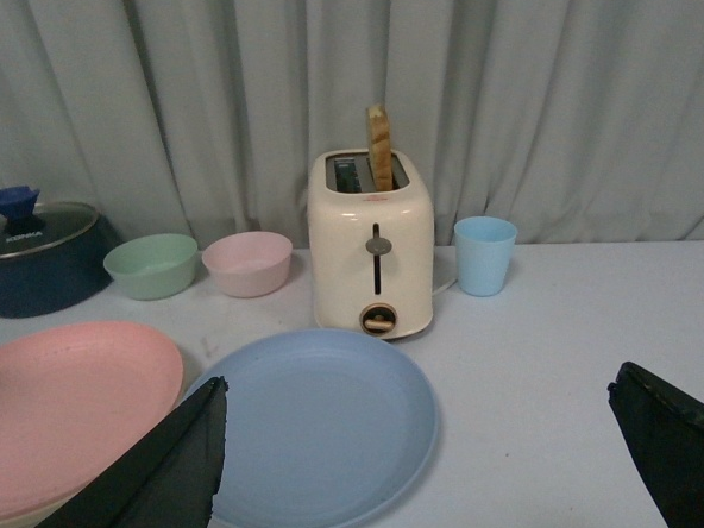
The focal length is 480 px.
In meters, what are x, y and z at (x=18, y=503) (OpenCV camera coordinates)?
(-0.259, 0.186, 0.366)

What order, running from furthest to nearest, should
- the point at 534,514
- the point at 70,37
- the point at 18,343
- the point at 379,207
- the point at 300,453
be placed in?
the point at 70,37 > the point at 18,343 > the point at 379,207 > the point at 300,453 > the point at 534,514

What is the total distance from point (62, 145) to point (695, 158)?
0.891 m

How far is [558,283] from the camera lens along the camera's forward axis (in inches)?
25.26

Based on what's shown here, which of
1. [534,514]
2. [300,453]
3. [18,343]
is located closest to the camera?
[534,514]

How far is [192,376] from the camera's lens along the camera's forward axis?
509 mm

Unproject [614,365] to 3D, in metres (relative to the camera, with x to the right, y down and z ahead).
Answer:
(0.279, 0.108, 0.493)

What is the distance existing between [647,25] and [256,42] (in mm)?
474

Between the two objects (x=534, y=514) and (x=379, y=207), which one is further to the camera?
(x=379, y=207)

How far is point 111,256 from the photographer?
0.675 metres

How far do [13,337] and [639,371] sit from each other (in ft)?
2.268

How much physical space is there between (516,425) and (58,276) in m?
0.579

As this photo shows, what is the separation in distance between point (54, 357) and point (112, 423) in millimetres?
145

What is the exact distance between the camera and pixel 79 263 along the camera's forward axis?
633 mm

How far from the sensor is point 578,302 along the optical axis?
59.9 cm

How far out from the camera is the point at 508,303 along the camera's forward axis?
1.975 feet

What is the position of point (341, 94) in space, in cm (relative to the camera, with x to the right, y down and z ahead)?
(-1.3, -21.9, 61.5)

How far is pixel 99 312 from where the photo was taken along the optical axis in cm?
62.8

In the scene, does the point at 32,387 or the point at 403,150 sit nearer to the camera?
the point at 32,387

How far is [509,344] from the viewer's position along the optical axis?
1.743ft

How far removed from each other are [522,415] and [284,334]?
10.08 inches

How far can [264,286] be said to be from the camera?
0.642m

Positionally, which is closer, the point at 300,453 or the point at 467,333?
the point at 300,453
